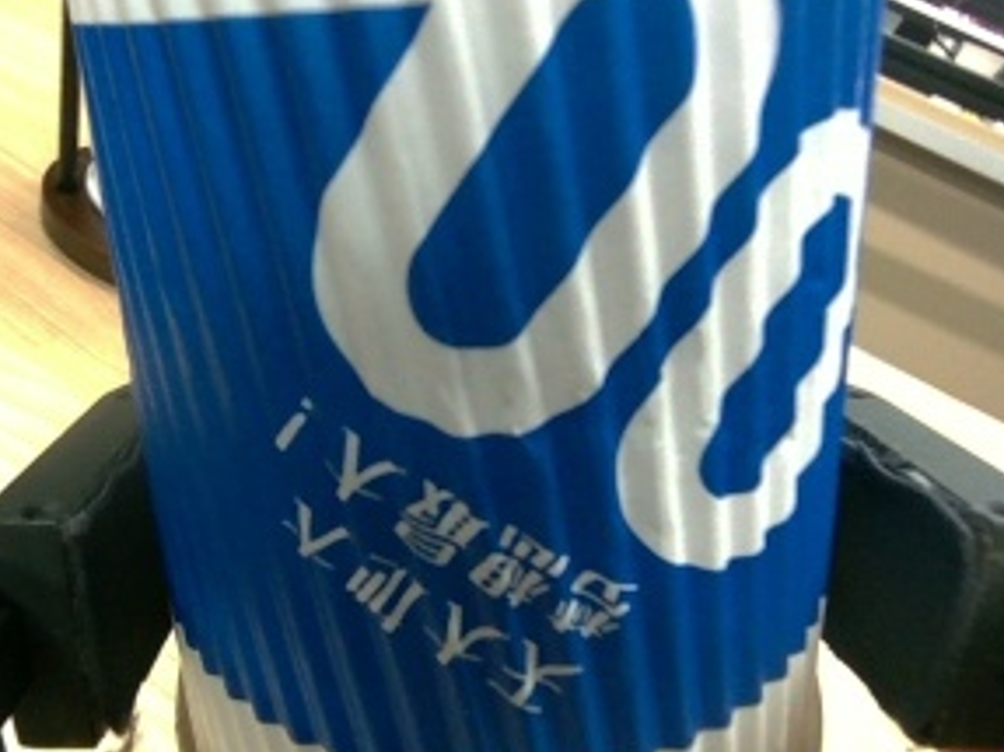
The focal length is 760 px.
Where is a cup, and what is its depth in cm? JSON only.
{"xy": [484, 358], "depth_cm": 4.8}
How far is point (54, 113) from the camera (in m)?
0.339
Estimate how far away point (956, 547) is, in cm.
6.6
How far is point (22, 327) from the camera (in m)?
0.223
